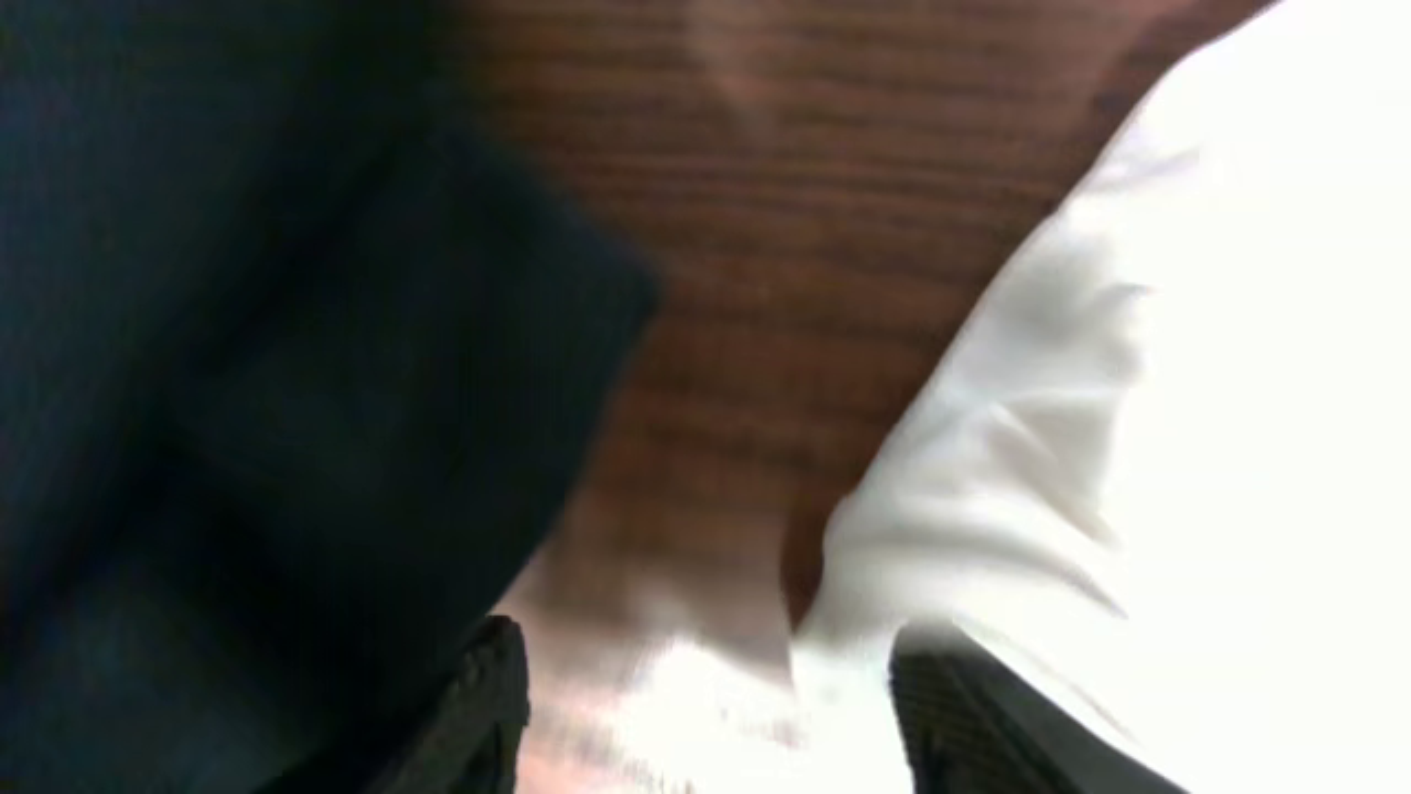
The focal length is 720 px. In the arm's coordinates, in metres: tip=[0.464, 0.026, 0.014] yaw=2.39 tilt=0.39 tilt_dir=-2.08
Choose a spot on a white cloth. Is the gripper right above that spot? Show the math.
White cloth: pixel (1125, 510)
Spot straight below the gripper: (717, 598)
Gap right in the image ≈ 0.061 m
Gap up in the image ≈ 0.017 m
Image right, in the arm's axes = (cos(yaw), sin(yaw)) = (cos(2.39), sin(2.39)) = (-0.731, 0.683)
Image up, in the arm's axes = (-sin(yaw), cos(yaw)) = (-0.683, -0.731)
Move = gap right · image right + gap up · image up = 0.061 · (-0.731, 0.683) + 0.017 · (-0.683, -0.731) = (-0.056, 0.029) m
Goal = tip + move = (0.464, 0.026) + (-0.056, 0.029) = (0.408, 0.055) m
Length of the move = √((-0.056)² + 0.029²) = 0.063 m
Lined up (within 0.02 m)? 0.063 ≥ 0.02, so no
